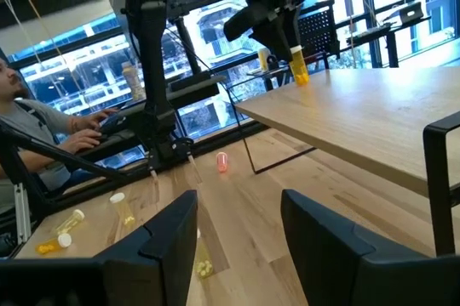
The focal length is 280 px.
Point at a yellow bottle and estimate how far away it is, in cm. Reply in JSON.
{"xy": [61, 241], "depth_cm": 52.4}
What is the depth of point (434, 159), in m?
0.136
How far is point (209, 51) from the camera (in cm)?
342.4
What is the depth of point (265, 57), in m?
2.493
